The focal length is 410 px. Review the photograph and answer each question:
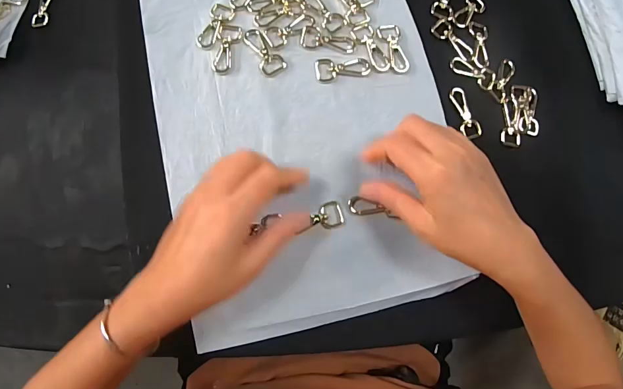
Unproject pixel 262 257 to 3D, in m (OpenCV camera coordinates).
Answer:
(-0.035, 0.046, 0.291)

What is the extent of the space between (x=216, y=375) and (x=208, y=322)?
0.418ft

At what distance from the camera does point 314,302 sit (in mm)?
337

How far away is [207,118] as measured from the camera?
342mm

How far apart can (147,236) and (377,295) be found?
208mm

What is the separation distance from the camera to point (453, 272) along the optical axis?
1.136 feet

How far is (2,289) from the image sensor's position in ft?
1.055

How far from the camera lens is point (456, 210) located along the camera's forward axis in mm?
271

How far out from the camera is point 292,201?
341 millimetres

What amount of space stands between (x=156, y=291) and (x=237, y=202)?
0.286ft

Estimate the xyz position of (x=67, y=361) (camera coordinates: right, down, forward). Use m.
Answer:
(-0.188, 0.131, 0.258)

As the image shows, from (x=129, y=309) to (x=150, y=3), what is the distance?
28.3cm

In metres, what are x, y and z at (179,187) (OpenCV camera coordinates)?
(-0.113, -0.006, 0.337)

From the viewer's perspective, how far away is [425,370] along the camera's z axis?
42.3cm

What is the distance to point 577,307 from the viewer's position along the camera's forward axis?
28.9cm

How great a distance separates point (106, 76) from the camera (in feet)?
1.115

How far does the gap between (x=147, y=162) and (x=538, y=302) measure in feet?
1.156
